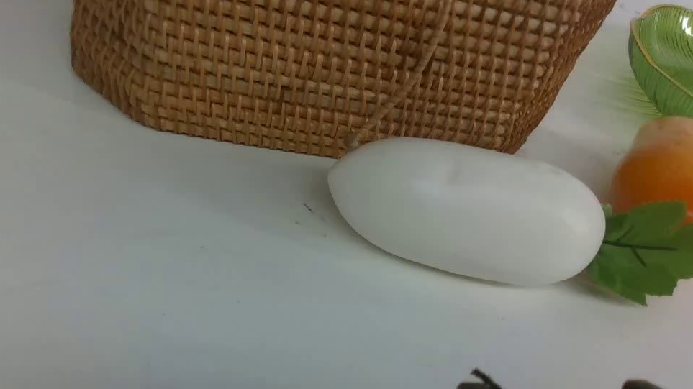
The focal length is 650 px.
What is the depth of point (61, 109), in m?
0.311
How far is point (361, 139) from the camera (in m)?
0.326
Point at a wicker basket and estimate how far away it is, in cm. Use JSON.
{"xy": [311, 75], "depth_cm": 30.1}
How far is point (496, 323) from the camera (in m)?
0.301
